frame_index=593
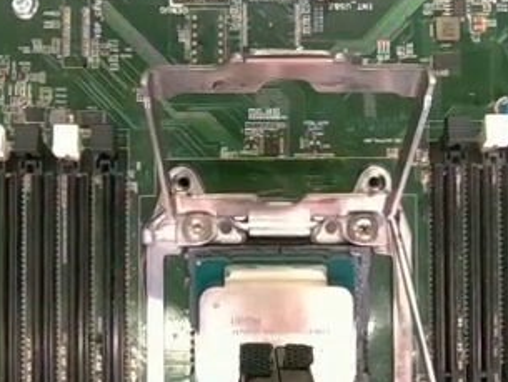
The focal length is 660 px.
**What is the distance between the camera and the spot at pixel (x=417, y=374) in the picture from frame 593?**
195 mm

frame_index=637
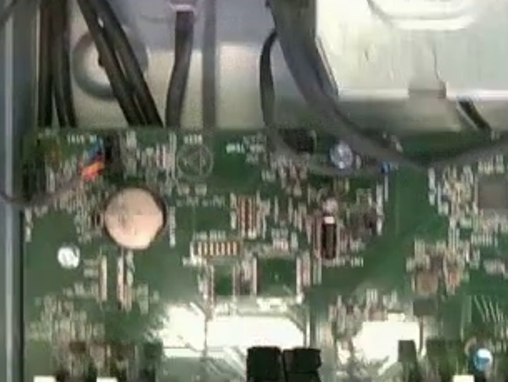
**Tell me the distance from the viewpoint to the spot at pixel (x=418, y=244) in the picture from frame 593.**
192 mm

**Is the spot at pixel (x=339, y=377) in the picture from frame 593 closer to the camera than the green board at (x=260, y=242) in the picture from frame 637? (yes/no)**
Yes

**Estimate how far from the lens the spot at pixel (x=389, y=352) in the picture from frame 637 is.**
235 mm

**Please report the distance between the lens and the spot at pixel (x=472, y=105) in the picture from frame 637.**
228 mm

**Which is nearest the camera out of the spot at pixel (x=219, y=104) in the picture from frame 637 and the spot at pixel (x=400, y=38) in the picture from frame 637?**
The spot at pixel (x=400, y=38) in the picture from frame 637

